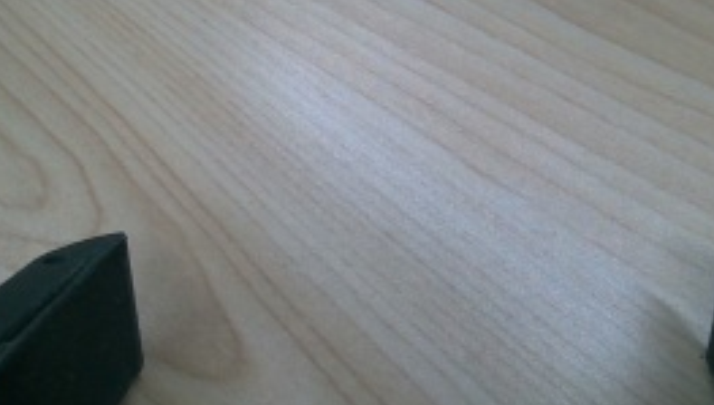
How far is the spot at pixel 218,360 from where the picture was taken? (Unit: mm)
Depth: 96 millimeters.

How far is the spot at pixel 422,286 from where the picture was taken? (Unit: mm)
Depth: 101 millimeters.

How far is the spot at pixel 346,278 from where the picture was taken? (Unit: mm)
Depth: 102 millimeters.

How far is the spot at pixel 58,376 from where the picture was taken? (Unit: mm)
Depth: 66 millimeters.

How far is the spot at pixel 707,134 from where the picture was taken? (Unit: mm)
Depth: 115 millimeters.

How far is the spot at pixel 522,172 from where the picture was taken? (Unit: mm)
Depth: 111 millimeters.

